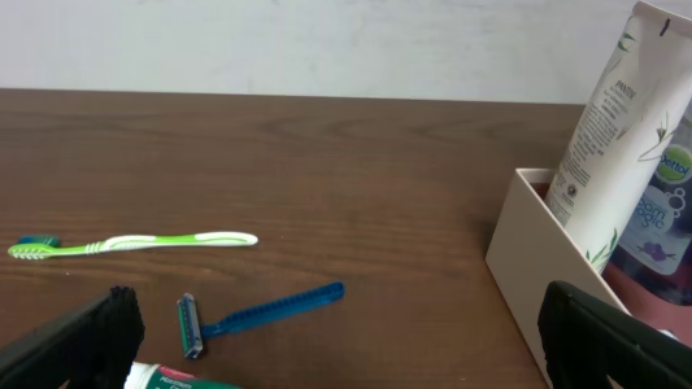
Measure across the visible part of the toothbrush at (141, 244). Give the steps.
Actual size ≈ 19.2 cm
Edges: (9, 248), (256, 242)
Size in pixels = √((256 − 9)² + (248 − 242)²) = 247 px
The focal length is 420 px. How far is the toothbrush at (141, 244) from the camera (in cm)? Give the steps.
Distance = focal length × actual size / size in pixels = 420 × 19.2 / 247 = 32.6 cm
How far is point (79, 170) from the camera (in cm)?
42.8
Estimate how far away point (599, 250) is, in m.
0.245
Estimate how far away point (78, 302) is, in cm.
29.2
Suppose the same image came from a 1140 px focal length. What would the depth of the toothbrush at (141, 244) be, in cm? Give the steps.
Distance = focal length × actual size / size in pixels = 1140 × 19.2 / 247 = 88.6 cm
